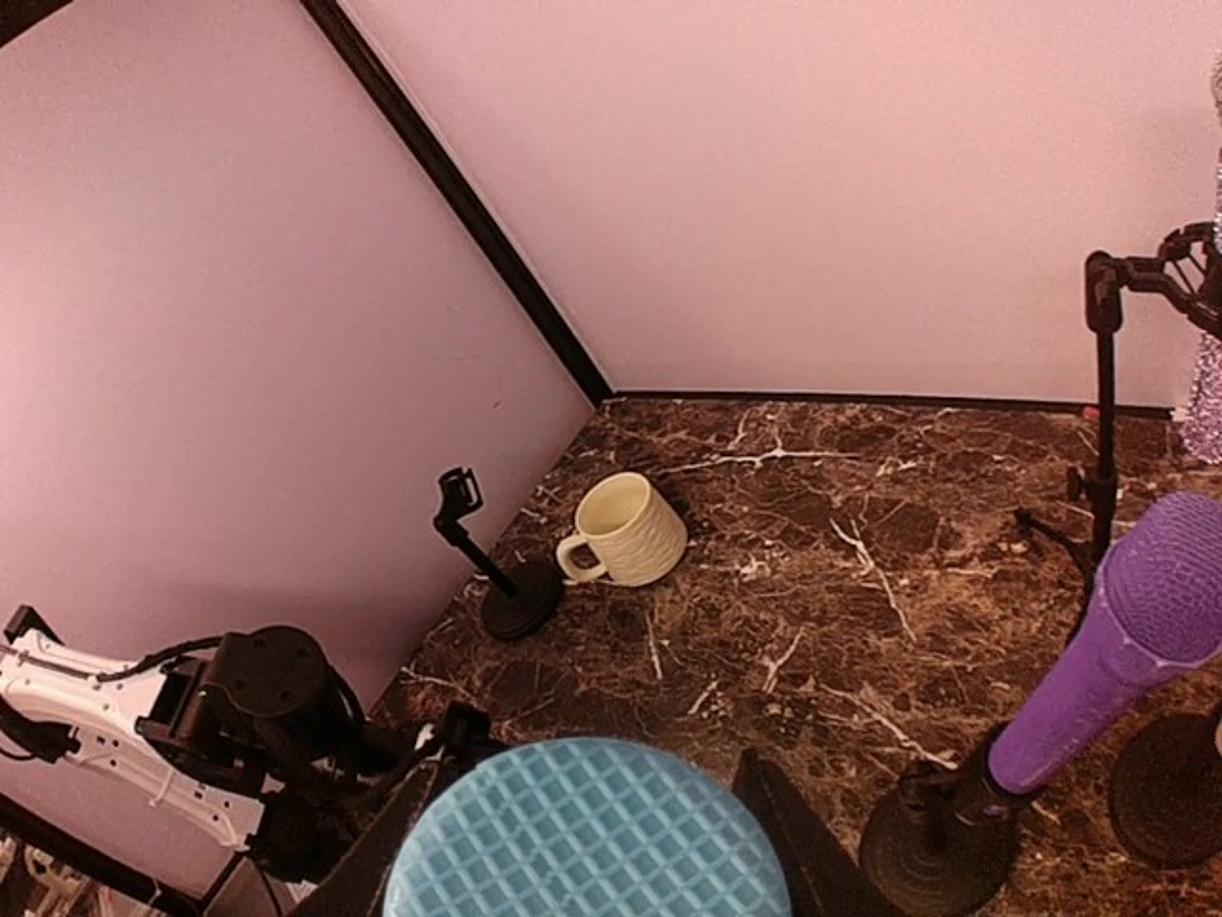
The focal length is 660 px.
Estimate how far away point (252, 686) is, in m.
0.29
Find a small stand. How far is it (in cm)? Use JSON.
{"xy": [524, 597], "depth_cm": 77.0}
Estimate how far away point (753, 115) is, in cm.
55.1
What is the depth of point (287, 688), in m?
0.29
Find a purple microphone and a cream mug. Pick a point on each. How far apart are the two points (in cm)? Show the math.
Purple microphone: pixel (1152, 629), depth ≈ 13.0 cm
Cream mug: pixel (631, 526), depth ≈ 65.3 cm
Offset across the image ≈ 11.8 cm
Depth offset = 65.3 − 13.0 = 52.3 cm
Distance = √(offset across the image² + depth offset²) = √(11.8² + 52.3²) = 53.6 cm
